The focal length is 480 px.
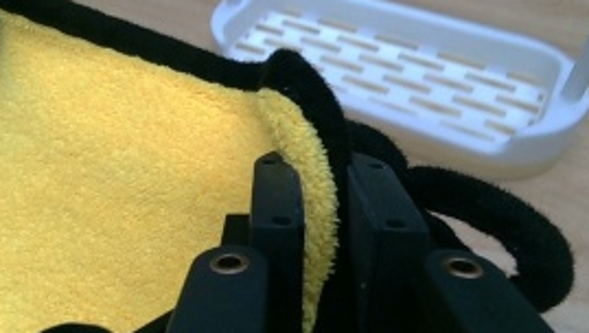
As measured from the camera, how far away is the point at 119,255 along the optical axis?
0.370 ft

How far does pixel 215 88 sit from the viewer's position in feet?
0.406

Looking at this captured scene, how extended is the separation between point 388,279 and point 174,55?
3.42 inches

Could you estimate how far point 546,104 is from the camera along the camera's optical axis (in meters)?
0.189

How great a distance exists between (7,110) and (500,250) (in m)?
0.164

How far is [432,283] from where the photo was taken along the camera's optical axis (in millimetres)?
69

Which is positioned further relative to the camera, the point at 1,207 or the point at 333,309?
the point at 1,207

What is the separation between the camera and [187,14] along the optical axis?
0.283 meters

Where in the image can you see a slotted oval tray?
(408,66)

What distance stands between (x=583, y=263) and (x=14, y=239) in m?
0.178

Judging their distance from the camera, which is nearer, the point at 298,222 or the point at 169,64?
the point at 298,222

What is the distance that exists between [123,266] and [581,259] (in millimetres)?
150

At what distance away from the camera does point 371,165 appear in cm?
10.0

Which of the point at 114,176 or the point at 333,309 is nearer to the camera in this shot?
the point at 333,309

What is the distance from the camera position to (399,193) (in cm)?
8.8

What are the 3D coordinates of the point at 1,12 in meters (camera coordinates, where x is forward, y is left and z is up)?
(0.138, 0.087, 0.046)

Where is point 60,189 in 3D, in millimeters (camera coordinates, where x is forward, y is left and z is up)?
(121, 61, -6)

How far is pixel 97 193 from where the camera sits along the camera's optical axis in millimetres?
119

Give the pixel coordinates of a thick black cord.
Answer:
(517,231)
